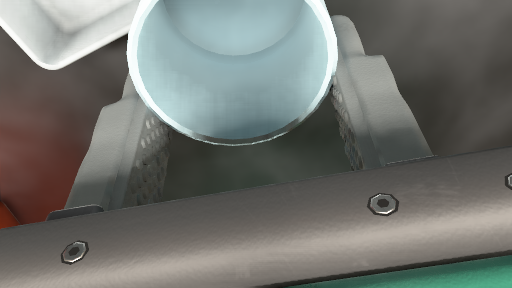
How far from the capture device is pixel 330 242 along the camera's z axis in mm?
69

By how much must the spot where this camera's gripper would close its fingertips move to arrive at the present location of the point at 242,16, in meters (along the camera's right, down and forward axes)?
(-0.001, -0.018, 0.009)

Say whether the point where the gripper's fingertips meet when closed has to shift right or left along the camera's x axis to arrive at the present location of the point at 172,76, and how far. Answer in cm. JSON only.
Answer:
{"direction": "left", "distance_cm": 2.3}

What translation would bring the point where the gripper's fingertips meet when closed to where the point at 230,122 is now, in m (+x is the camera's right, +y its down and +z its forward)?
(-0.004, 0.022, -0.014)

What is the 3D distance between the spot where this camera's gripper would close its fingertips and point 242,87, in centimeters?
0.9

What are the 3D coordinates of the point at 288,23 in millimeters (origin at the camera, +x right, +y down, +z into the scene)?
(12, -45, 174)

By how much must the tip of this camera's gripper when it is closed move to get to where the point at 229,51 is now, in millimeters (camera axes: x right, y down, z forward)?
(-6, -7, 18)

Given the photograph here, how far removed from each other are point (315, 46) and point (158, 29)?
52 millimetres

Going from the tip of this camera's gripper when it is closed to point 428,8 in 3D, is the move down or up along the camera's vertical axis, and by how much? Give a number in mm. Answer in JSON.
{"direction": "up", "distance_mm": 34}

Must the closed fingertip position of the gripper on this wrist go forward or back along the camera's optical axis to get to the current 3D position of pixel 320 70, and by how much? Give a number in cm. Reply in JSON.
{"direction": "back", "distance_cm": 2.8}

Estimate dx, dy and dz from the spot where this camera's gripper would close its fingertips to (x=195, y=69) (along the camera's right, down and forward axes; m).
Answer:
(-0.017, 0.003, 0.003)

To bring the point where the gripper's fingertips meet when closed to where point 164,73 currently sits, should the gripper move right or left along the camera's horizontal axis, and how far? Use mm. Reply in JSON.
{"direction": "left", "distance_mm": 25}

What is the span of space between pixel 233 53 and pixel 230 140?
5.2 cm

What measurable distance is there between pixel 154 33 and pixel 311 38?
50 millimetres

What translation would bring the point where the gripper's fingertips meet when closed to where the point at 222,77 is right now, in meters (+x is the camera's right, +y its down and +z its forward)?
(-0.008, 0.005, 0.006)

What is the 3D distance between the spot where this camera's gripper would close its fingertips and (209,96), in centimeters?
1.8

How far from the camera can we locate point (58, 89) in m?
0.239

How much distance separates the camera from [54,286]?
73mm

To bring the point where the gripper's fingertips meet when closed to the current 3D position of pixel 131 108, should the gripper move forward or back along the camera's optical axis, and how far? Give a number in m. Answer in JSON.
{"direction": "back", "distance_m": 0.031}

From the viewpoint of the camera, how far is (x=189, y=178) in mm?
282
